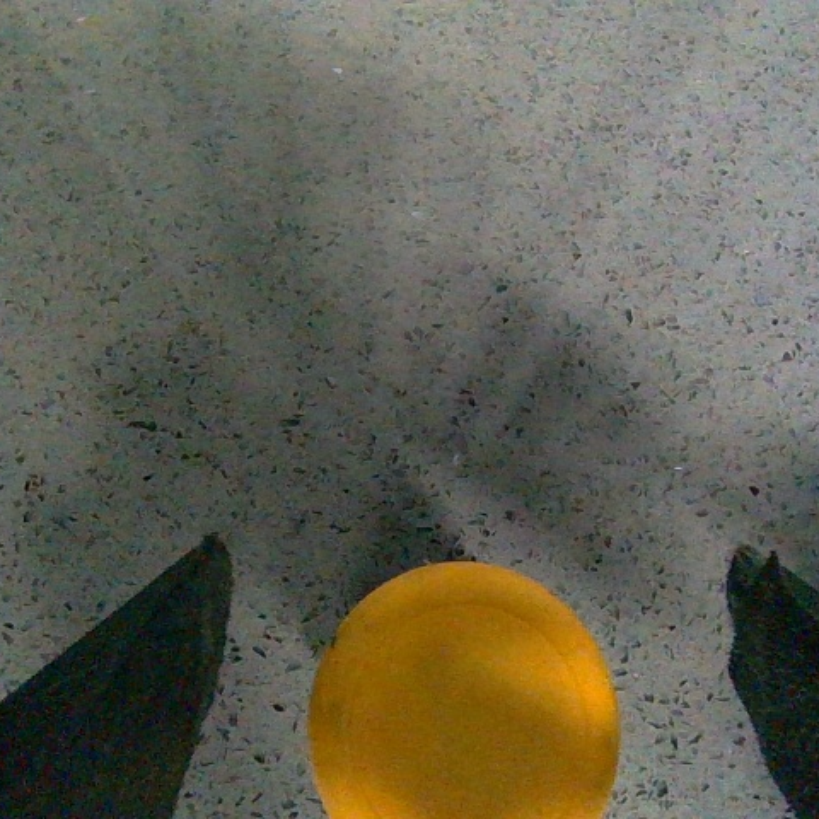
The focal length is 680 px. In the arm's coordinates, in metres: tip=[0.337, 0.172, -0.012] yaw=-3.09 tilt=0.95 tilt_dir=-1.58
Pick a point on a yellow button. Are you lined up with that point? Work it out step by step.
Yellow button: pixel (464, 703)
Going straight down, the gripper lands at: (472, 562)
Gap right in the image: about -0.004 m
Gap up in the image: about -0.020 m
Image right, in the arm's axes = (cos(yaw), sin(yaw)) = (cos(-3.09), sin(-3.09)) = (-0.999, -0.052)
Image up, in the arm's axes = (-sin(yaw), cos(yaw)) = (0.052, -0.999)
Move = gap right * image right + gap up * image up = -0.004 * (-0.999, -0.052) + (-0.020) * (0.052, -0.999) = (0.003, 0.020) m
Goal = tip + move = (0.337, 0.172) + (0.003, 0.020) = (0.340, 0.192) m
Distance to move = sqrt(0.003^2 + 0.020^2) = 0.02022 m
Lined up (within 0.02 m)? 0.02022 >= 0.02, so no
